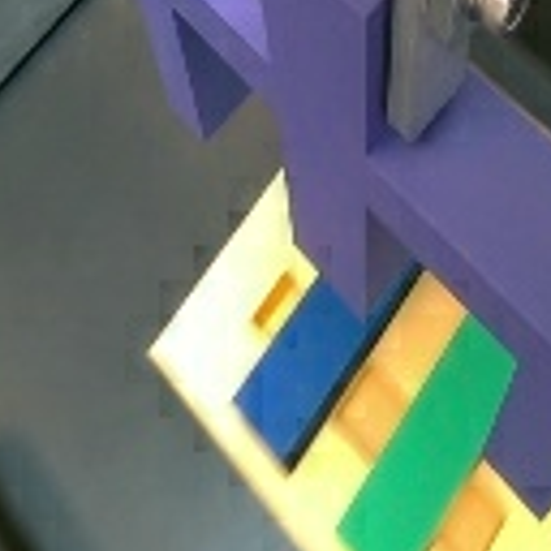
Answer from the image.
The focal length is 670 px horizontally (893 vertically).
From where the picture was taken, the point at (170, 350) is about 39.8 centimeters away.
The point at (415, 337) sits 37.6 centimeters from the camera.
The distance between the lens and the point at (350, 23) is 11.9 centimeters.
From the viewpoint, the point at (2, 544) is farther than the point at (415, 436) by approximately 6.5 centimeters.
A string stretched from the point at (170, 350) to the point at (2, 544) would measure 12.6 centimeters.
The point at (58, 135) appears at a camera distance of 50.8 centimeters.
